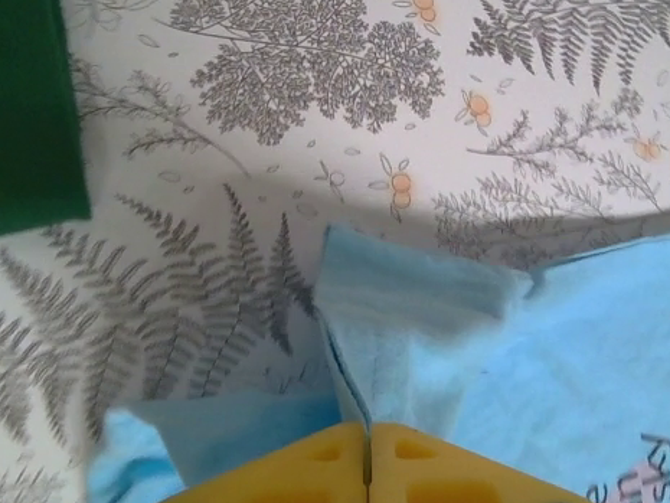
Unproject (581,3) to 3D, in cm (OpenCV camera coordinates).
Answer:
(14.0, -14.1, 30.9)

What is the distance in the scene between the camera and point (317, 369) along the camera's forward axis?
247 mm

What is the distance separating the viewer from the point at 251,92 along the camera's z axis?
0.824ft

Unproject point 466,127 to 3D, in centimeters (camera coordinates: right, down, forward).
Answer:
(6.6, -6.2, 28.0)

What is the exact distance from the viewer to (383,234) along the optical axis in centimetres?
26.1

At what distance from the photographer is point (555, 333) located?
27.8 cm

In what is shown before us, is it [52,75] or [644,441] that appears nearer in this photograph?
[52,75]

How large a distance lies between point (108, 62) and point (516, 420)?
0.801ft

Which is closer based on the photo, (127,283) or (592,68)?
(127,283)

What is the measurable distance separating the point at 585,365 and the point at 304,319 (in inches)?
5.81

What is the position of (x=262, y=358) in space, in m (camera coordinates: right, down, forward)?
(-0.030, 0.045, 0.240)

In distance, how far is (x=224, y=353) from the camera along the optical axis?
236mm

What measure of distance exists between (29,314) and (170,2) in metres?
0.143

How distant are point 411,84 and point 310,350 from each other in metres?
0.137

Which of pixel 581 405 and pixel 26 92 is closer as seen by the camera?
pixel 26 92

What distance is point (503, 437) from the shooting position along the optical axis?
264 mm

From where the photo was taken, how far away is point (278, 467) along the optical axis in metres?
0.075

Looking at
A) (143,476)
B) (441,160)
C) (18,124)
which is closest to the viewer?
(18,124)

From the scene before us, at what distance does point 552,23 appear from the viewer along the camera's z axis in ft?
0.991

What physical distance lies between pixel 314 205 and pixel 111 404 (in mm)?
116

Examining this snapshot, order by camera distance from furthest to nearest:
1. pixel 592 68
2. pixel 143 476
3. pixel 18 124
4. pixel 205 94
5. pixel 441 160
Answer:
1. pixel 592 68
2. pixel 441 160
3. pixel 205 94
4. pixel 143 476
5. pixel 18 124

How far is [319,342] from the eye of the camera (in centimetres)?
24.9

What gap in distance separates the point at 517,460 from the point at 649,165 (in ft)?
0.593
